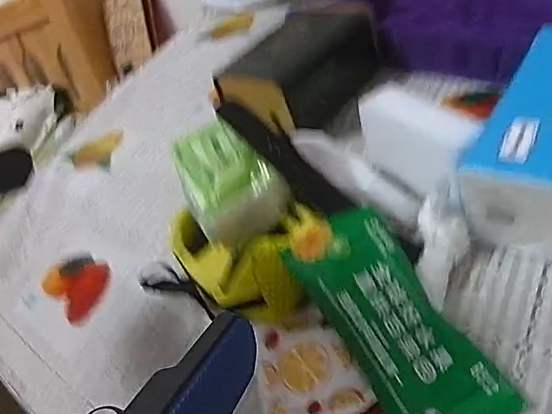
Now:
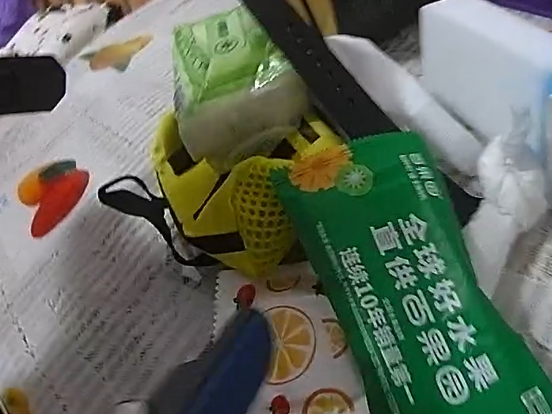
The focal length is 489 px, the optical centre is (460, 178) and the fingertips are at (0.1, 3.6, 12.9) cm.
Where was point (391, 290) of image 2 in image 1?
[375, 316]
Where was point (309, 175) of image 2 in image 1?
[305, 248]
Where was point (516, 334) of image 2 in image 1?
[461, 332]
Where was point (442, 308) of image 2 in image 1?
[409, 321]
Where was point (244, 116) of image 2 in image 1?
[249, 212]
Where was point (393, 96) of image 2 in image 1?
[349, 178]
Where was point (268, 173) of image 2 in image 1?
[276, 252]
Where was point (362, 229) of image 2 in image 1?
[348, 278]
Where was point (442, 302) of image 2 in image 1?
[408, 317]
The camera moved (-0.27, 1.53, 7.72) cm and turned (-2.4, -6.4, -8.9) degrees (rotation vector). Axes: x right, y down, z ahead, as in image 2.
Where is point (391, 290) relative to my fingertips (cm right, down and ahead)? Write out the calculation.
In image 1: (375, 316)
Lens distortion: too large to triangulate
Estimated depth ≈ 14.0 cm
Right of the camera = (x - centre x) · depth / focal length = (391 - 460) · 14.0 / 489 = -2.0 cm
Down from the camera = (y - centre y) · depth / focal length = (290 - 178) · 14.0 / 489 = 3.2 cm
Offset = (right, down, depth) - fingertips = (-2.0, 3.2, 14.0) - (0.1, 3.6, 12.9) = (-2.1, -0.4, 1.1) cm
Between the fingers? maybe
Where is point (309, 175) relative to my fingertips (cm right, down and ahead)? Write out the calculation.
In image 1: (305, 248)
Lens distortion: too large to triangulate
Estimated depth ≈ 15.6 cm
Right of the camera ≈ -5.0 cm
Down from the camera ≈ -0.1 cm
Offset = (right, down, depth) - fingertips = (-5.0, -0.1, 15.6) - (0.1, 3.6, 12.9) = (-5.1, -3.7, 2.7) cm
Between the fingers? no
